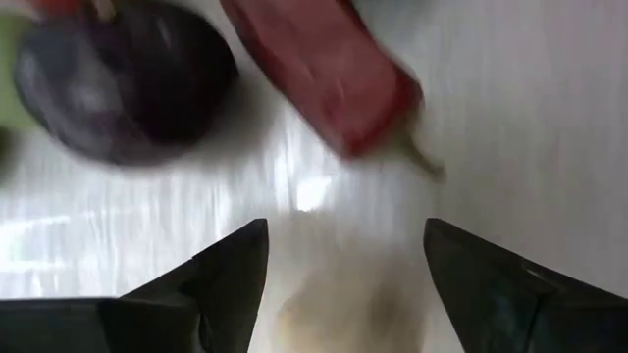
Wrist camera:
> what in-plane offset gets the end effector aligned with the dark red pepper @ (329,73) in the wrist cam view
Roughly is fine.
Left 0 inches, up 2 inches.
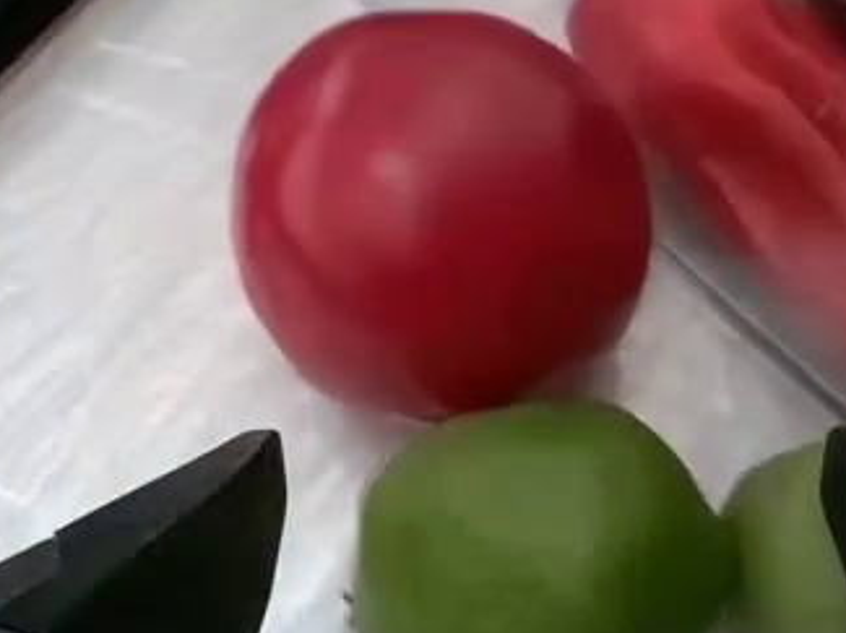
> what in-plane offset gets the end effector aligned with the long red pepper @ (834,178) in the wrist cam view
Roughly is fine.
Right 2 inches, up 1 inch.
